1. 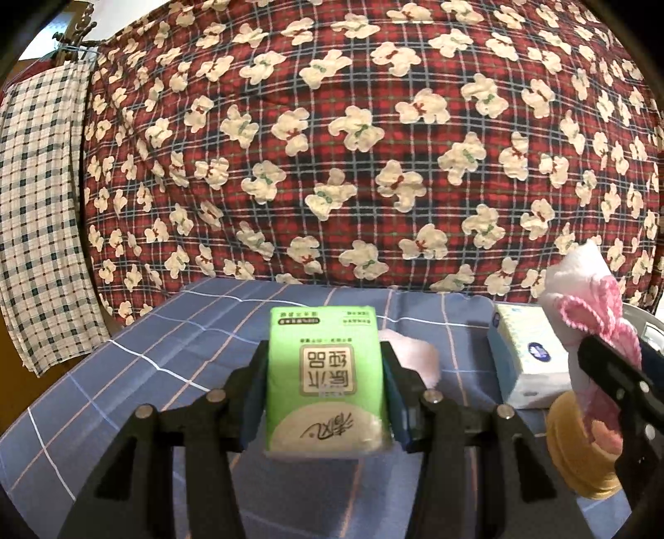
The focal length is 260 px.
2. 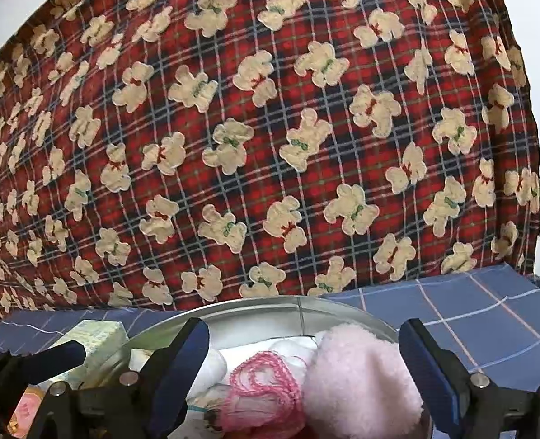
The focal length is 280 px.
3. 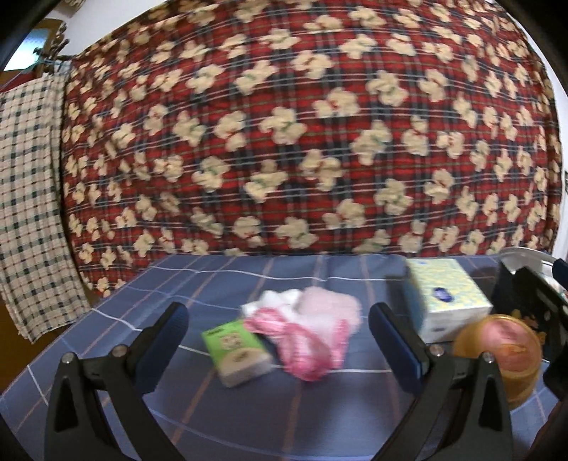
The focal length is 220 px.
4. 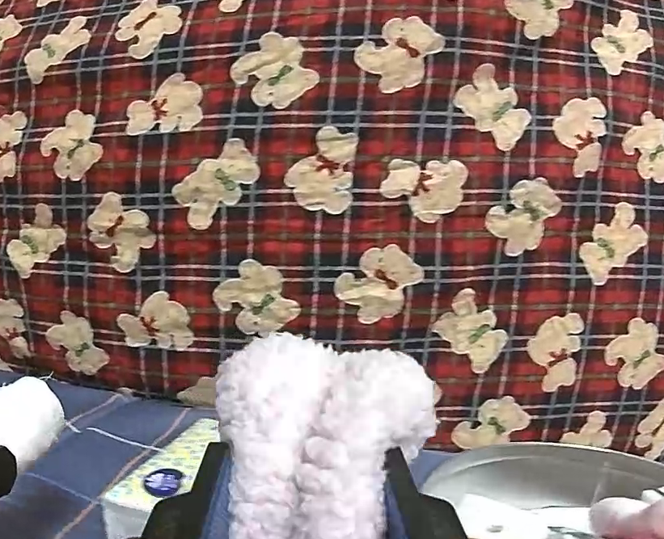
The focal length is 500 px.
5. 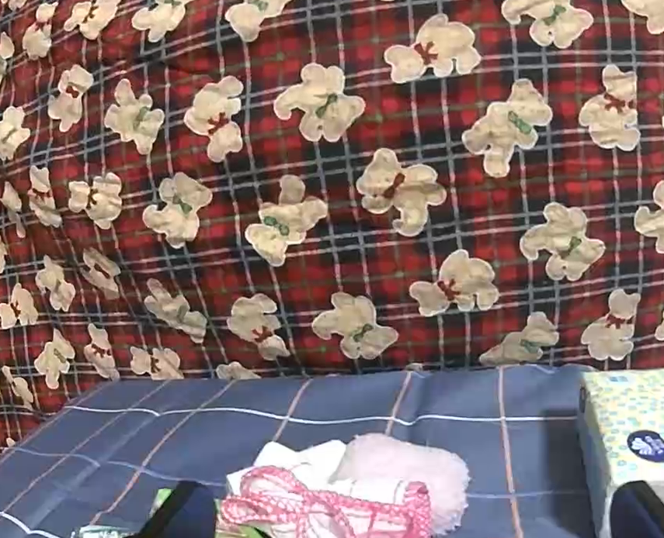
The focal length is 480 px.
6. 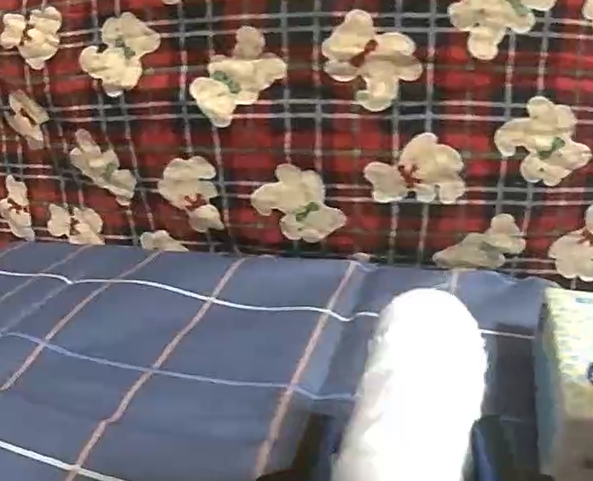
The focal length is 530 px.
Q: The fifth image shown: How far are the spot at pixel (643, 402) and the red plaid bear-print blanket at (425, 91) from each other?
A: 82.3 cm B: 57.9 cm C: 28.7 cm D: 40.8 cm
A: C
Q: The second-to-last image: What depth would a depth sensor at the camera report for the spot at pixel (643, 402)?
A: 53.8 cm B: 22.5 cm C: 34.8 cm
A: B
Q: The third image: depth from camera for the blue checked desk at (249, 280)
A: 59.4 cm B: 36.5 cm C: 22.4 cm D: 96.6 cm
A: B
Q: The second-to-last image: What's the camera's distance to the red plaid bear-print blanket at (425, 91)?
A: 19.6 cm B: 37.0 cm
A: B
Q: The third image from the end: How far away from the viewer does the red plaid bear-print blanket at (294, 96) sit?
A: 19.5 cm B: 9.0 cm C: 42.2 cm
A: C
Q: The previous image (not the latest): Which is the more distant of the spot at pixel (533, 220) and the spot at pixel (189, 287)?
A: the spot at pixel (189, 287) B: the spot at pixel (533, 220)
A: A
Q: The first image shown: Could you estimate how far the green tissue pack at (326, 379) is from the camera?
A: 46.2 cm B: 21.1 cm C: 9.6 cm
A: C
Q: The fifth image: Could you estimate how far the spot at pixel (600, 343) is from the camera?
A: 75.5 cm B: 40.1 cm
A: B
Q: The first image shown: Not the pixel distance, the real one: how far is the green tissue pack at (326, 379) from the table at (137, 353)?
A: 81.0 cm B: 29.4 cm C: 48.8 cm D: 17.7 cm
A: B
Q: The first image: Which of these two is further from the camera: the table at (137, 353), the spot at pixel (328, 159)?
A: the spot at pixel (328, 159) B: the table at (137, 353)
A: A
